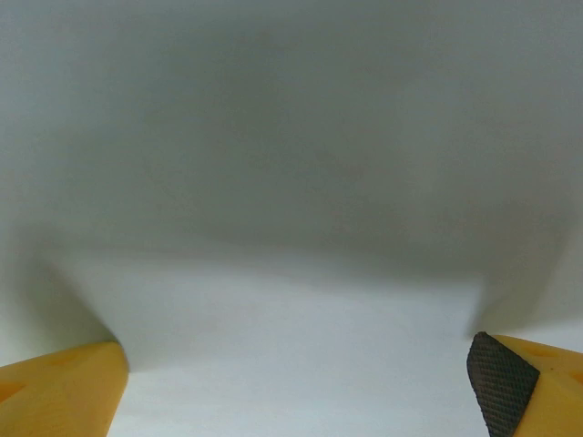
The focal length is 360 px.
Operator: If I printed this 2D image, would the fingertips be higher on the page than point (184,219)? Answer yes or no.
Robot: no
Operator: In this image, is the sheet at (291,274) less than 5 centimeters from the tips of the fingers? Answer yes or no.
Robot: yes
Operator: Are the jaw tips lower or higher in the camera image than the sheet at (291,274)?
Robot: lower
